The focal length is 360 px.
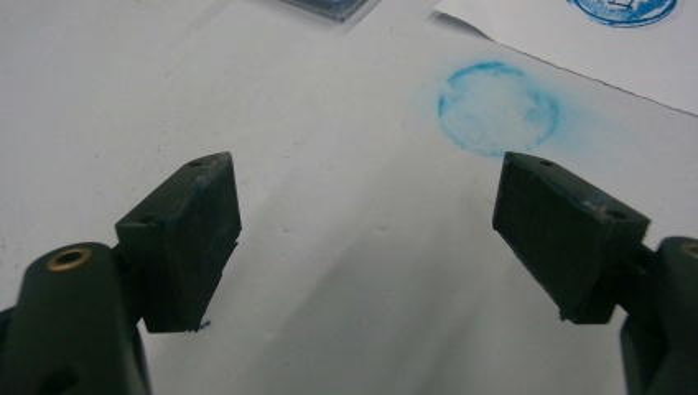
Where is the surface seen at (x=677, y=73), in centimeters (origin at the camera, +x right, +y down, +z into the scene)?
(12.6, -4.8, 13.6)

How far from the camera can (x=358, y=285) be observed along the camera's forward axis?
120 millimetres

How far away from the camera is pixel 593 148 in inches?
5.04

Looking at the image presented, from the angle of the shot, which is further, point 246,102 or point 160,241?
point 246,102

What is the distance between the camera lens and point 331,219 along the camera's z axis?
0.13 metres

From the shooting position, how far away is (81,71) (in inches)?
8.31

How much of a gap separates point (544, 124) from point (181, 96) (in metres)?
0.17

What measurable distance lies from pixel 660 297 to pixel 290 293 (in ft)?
0.32

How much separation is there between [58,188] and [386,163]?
6.09 inches

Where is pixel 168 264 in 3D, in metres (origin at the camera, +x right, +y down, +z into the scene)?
(-0.035, 0.013, 0.070)

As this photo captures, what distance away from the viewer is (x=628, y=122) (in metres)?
0.13

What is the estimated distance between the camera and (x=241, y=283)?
0.421 feet

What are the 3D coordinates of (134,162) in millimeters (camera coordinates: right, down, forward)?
(-101, -17, 167)

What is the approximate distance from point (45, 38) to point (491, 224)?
301 millimetres

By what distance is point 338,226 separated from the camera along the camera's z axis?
0.13 m

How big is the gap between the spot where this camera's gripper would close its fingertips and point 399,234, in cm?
2.9

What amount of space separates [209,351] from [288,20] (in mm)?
170

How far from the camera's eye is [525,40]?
15.8cm

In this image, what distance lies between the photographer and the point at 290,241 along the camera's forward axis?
133 mm

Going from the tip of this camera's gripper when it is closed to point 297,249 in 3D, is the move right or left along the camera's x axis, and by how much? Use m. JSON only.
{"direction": "left", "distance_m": 0.024}

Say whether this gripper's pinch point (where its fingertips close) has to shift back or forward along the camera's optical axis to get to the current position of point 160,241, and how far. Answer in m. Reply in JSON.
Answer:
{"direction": "back", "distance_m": 0.040}

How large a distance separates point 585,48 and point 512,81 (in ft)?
0.11

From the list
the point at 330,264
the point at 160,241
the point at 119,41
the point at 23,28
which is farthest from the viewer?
the point at 23,28

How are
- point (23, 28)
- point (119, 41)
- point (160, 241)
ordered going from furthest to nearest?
1. point (23, 28)
2. point (119, 41)
3. point (160, 241)

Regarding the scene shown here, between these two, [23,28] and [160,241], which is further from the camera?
[23,28]

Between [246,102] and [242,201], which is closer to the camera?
[242,201]

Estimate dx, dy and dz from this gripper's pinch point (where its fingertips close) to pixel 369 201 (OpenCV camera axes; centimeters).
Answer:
(0.3, 0.6, 2.7)
